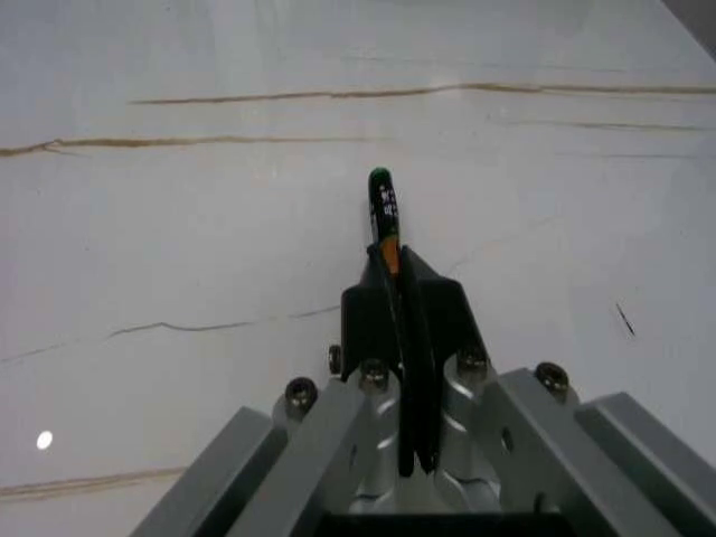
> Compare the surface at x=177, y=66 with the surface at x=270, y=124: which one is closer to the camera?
Of the surface at x=177, y=66 and the surface at x=270, y=124, the one in front from the camera's view is the surface at x=270, y=124.
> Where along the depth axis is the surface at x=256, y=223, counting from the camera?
The depth of the surface at x=256, y=223 is 14.2 cm.
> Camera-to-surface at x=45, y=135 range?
The estimated depth of the surface at x=45, y=135 from the camera is 17.0 cm.
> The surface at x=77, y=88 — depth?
The camera depth at the surface at x=77, y=88 is 19.1 cm.
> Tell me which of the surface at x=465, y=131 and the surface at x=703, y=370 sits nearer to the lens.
Between the surface at x=703, y=370 and the surface at x=465, y=131, the nearer to the camera turns out to be the surface at x=703, y=370.
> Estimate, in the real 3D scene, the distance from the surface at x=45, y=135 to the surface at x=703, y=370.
A straight line from the surface at x=45, y=135 to the surface at x=703, y=370 would be 27.2 cm long.
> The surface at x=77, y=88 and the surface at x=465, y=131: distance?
The surface at x=77, y=88 and the surface at x=465, y=131 are 20.5 cm apart.
